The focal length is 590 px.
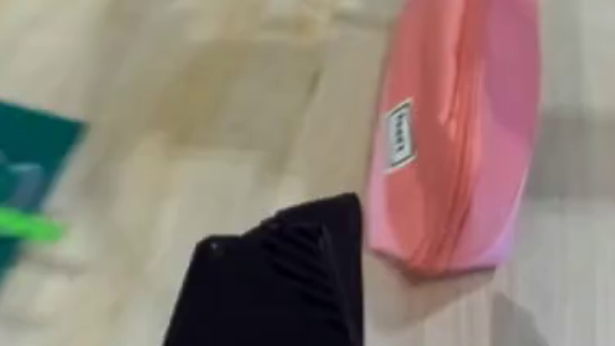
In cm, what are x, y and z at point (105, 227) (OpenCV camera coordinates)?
(-10.2, 2.8, 31.3)

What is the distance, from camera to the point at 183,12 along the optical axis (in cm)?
38.9

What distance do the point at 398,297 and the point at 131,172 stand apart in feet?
0.52

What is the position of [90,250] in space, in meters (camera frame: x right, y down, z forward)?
(-0.107, 0.038, 0.306)

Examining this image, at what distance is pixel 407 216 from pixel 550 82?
0.18m

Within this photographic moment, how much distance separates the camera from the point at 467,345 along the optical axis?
296 millimetres

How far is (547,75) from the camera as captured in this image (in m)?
0.39

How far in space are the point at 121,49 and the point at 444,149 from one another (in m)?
0.21

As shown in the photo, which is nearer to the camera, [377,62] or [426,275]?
[426,275]

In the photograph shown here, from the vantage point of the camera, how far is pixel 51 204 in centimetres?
31.6

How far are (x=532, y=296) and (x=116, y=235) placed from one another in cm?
22.0

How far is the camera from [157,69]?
365 millimetres

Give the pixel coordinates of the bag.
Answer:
[465,80]

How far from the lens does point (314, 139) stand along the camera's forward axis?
34.9cm

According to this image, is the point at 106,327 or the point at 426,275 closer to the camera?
the point at 106,327

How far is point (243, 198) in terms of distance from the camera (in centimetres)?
32.6

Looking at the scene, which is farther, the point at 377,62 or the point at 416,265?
the point at 377,62

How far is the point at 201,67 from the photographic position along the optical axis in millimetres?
368
